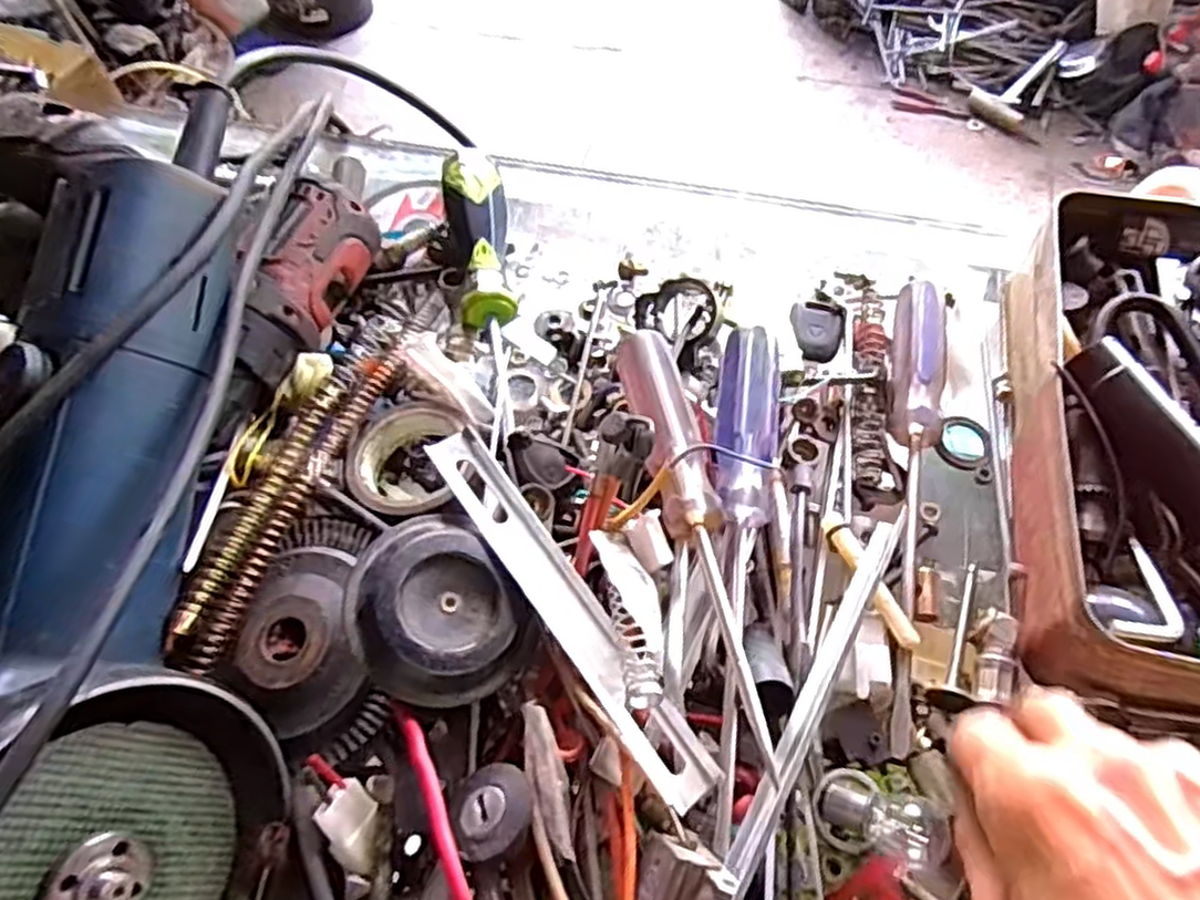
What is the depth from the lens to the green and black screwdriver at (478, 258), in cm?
40.6
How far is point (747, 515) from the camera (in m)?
0.31
